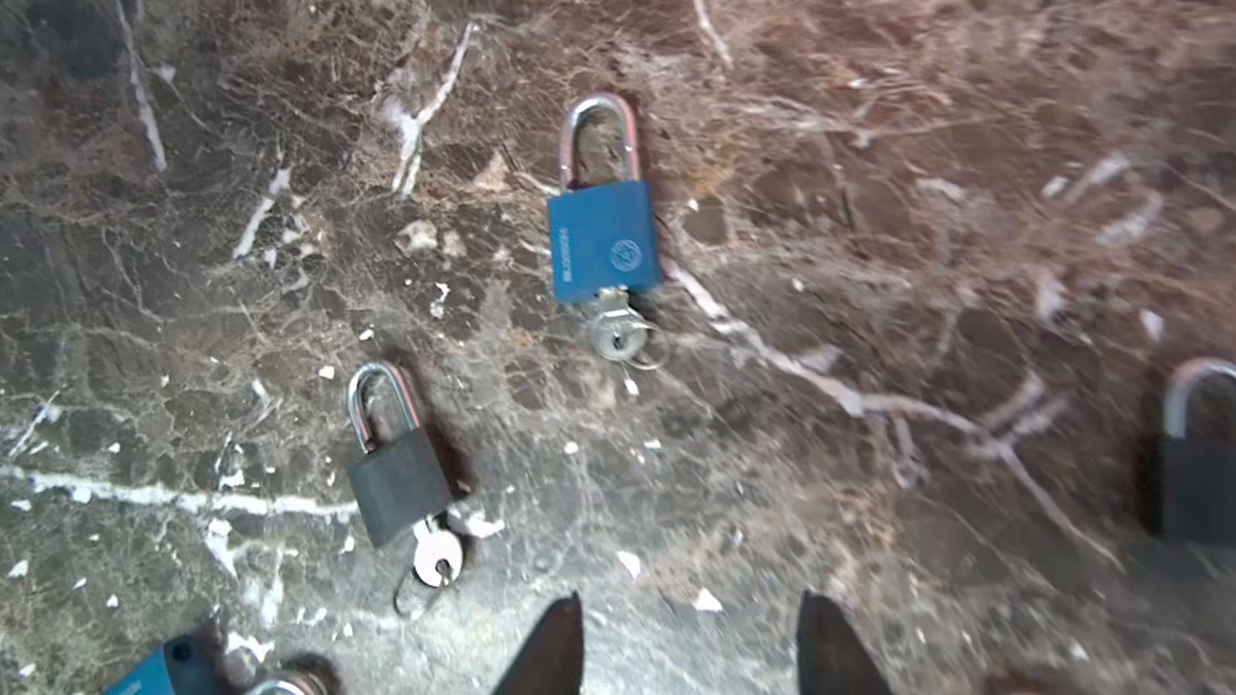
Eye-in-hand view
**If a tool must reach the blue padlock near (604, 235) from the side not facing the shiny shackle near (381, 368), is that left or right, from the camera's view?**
Right.

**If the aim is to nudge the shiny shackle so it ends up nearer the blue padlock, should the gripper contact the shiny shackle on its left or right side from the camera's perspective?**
Left.

